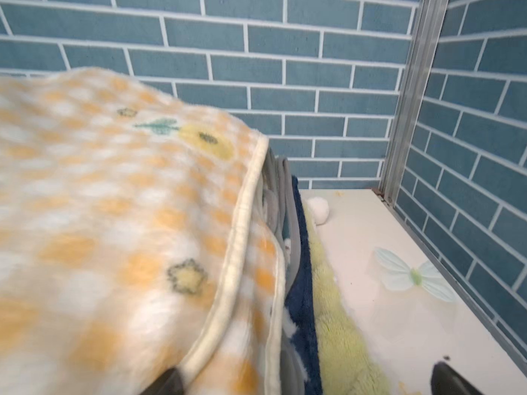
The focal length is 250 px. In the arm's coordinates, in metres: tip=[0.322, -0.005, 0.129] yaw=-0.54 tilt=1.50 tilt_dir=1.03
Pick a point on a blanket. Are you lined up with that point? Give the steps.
Blanket: at (110, 260)
Going straight down, the gripper lands: below the picture
Gap right in the picture ≈ -0.075 m
Gap up in the picture ≈ 0.022 m
Picture right, in the arm's axes = (cos(yaw), sin(yaw)) = (cos(-0.54), sin(-0.54)) = (0.858, -0.514)
Picture up, in the arm's axes = (-sin(yaw), cos(yaw)) = (0.514, 0.858)
Move = gap right × picture right + gap up × picture up = -0.075 × (0.858, -0.514) + 0.022 × (0.514, 0.858) = (-0.053, 0.057) m
Target = tip + move = (0.322, -0.005) + (-0.053, 0.057) = (0.269, 0.052) m
Distance to move = √((-0.053)² + 0.057²) = 0.078 m
Lined up (within 0.02 m)? 0.078 ≥ 0.02, so no
